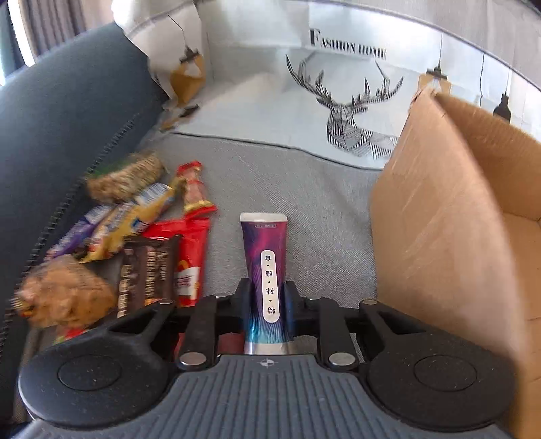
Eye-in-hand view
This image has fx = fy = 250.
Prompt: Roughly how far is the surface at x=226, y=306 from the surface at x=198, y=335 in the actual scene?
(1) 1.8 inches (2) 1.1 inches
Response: 2

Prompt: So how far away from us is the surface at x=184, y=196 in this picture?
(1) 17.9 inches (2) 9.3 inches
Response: 2

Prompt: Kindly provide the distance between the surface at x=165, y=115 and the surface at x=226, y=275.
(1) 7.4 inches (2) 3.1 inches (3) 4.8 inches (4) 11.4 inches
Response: 4

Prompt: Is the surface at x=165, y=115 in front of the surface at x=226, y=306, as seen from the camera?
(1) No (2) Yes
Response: 1

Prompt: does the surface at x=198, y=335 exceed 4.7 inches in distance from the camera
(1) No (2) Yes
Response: 1

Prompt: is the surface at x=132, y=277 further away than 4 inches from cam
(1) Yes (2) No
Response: 1

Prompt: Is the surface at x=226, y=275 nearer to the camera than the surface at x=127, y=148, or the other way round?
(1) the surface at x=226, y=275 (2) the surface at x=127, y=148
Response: 1

